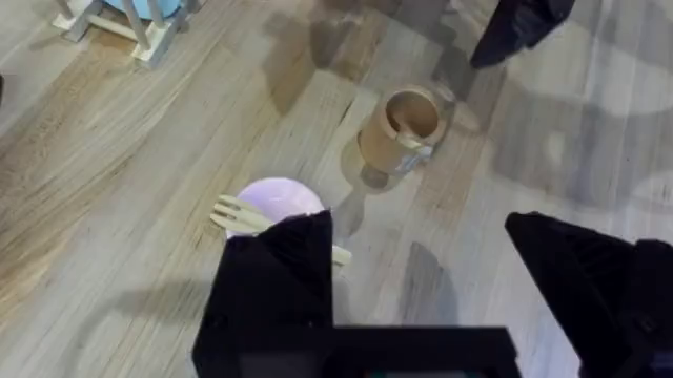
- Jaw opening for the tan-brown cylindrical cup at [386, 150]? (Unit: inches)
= 2.2
